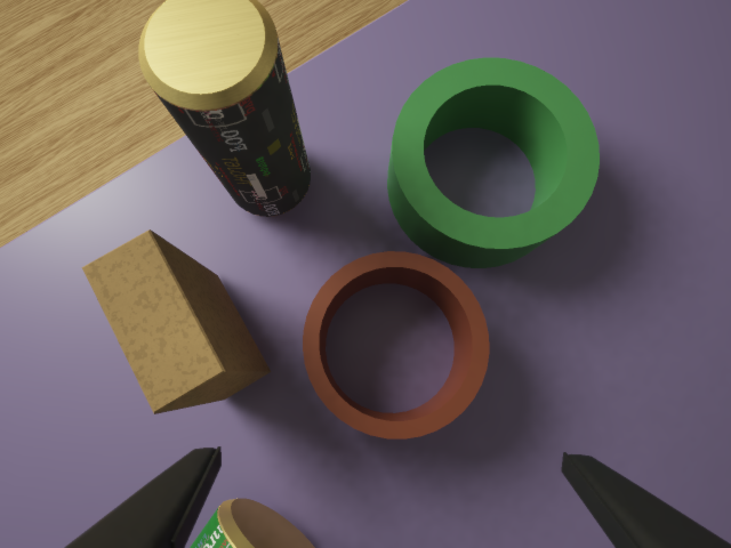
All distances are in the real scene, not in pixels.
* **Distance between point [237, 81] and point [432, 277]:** 5.2 inches
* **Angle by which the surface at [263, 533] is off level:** 90 degrees
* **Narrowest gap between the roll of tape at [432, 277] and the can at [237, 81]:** 2.2 inches
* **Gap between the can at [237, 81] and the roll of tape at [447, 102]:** 1.9 inches
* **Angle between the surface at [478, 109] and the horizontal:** 90 degrees
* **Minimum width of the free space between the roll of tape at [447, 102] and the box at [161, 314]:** 4.4 inches
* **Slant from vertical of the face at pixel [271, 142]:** 0 degrees
